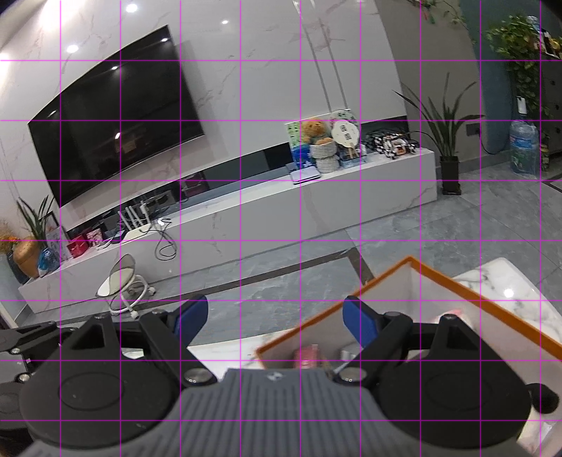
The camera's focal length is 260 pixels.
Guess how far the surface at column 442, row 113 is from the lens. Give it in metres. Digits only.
1.38
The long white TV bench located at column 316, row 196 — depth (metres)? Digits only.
1.35
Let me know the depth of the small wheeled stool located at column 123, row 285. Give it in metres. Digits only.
1.25
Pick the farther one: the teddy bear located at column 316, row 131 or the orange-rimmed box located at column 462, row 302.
teddy bear
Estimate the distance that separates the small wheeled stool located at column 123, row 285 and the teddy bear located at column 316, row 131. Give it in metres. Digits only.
1.34
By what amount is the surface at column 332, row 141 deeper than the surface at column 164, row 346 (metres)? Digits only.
1.25
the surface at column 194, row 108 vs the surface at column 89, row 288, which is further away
surface at column 89, row 288
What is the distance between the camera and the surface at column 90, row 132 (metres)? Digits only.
1.22
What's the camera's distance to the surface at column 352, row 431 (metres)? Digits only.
0.04
